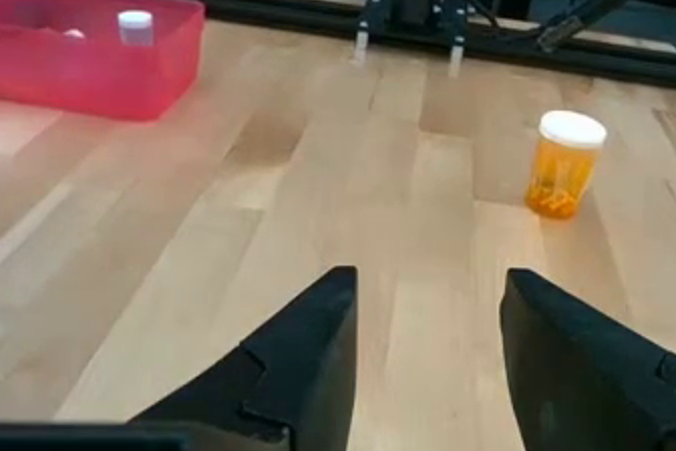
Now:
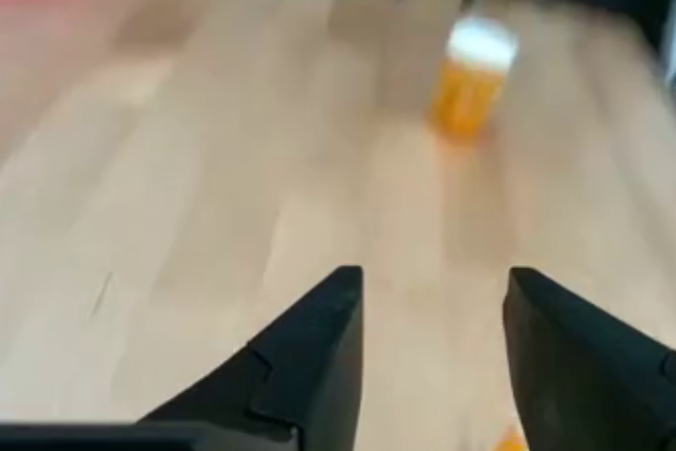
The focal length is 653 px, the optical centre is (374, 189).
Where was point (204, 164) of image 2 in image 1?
[321, 259]
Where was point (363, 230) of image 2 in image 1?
[475, 311]
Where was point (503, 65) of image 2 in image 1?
[595, 147]
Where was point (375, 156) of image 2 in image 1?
[478, 241]
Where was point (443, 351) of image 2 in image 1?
hidden
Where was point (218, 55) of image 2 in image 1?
[323, 161]
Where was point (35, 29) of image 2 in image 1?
[165, 152]
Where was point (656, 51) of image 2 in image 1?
out of view
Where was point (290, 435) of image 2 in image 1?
on the gripper
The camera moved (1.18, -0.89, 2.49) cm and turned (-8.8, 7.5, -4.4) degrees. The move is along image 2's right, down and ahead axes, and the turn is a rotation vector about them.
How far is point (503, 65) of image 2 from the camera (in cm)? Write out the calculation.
Same point in image 1: (595, 147)
Lens distortion: small
With the camera's turn undone = (595, 147) rotated by (8.8, -7.5, 4.4) degrees = (513, 62)
Disparity in x = 513 - 503 = 10 px
Pixels from centre = 513 - 374 = 139 px
Depth = (focal length * move right - pixels from centre * move ahead) / disparity = (653 * 1.18 - 139 * 2.49) / 10 = (770.54 - 346.11) / 10 = 424.43 / 10 = 42.4 cm
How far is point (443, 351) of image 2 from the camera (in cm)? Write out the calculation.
Same point in image 1: hidden, so can't triangulate
Estimated depth: about 31.2 cm
